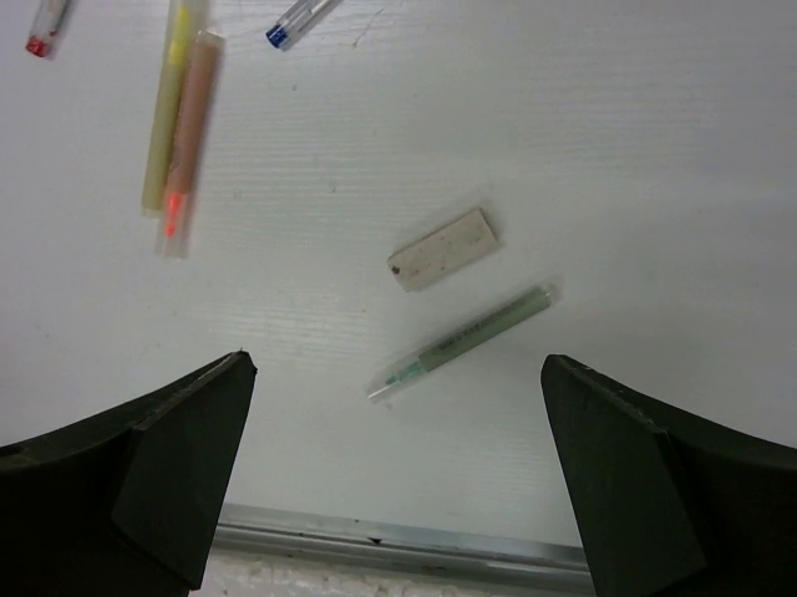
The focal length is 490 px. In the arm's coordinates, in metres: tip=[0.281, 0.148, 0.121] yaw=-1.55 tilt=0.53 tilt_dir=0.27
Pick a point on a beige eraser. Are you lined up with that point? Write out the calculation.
Beige eraser: at (463, 241)
Going straight down, the gripper lands at: (429, 266)
Gap right in the image ~ 0.017 m
Gap up in the image ~ 0.014 m
Image right, in the arm's axes = (cos(yaw), sin(yaw)) = (cos(-1.55), sin(-1.55)) = (0.021, -1.000)
Image up, in the arm's axes = (-sin(yaw), cos(yaw)) = (1.000, 0.021)
Move = gap right * image right + gap up * image up = 0.017 * (0.021, -1.000) + 0.014 * (1.000, 0.021) = (0.014, -0.017) m
Goal = tip + move = (0.281, 0.148) + (0.014, -0.017) = (0.295, 0.131) m
Distance to move = sqrt(0.014**2 + (-0.017)**2) = 0.022 m
Lined up (within 0.02 m)? 0.022 >= 0.02, so no
